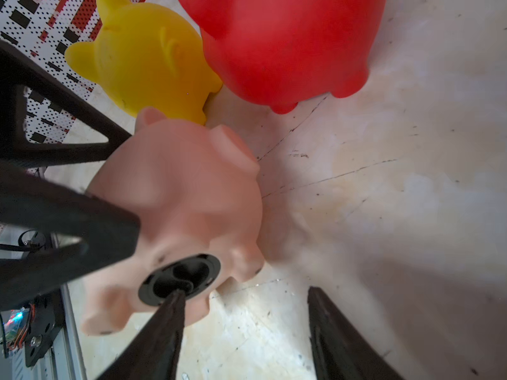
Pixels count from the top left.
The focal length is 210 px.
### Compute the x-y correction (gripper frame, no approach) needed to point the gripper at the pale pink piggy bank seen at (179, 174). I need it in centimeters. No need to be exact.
3 cm left, then 5 cm up.

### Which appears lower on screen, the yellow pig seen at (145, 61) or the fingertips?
The fingertips.

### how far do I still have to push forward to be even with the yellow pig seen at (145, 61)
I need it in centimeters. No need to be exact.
14 cm.

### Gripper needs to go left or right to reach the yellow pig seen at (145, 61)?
Left.

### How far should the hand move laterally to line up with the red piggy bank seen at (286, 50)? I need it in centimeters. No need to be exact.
2 cm right.

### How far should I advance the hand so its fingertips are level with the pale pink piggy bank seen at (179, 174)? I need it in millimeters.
27 mm.

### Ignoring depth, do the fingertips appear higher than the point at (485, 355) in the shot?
Yes.

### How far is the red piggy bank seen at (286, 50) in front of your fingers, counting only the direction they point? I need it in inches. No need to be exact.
3 in.

